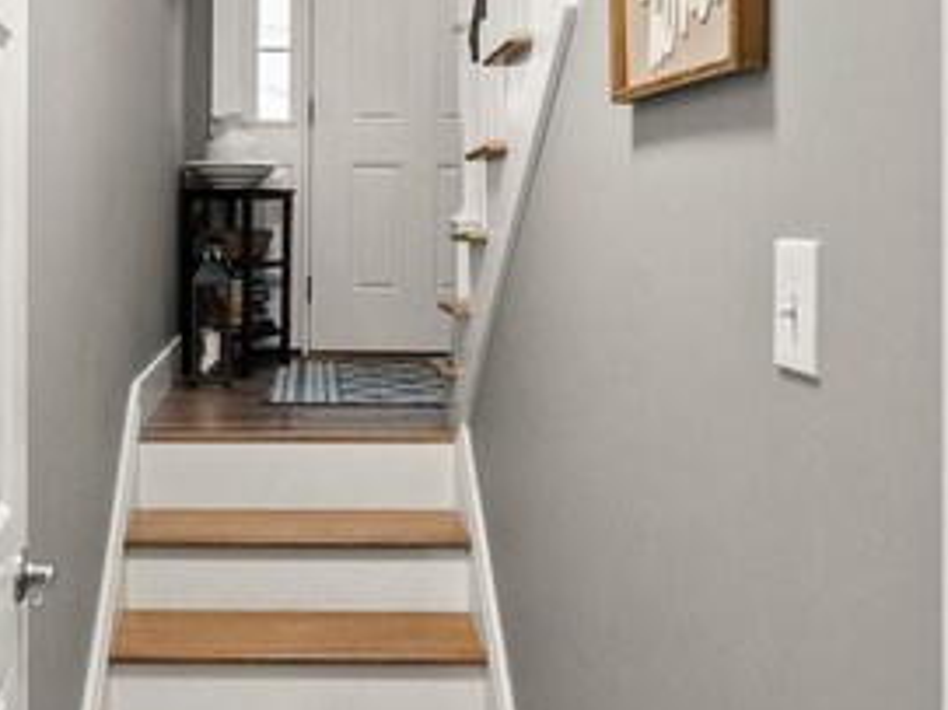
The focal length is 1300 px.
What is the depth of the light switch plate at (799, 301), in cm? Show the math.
Edge pixels: (796, 238), (796, 376)
Actual span ≈ 12.3 cm
Apparent span = 376 − 238 = 138 px
Distance from the camera = focal length × actual span / apparent span = 1300 × 12.3 / 138 = 115.9 cm
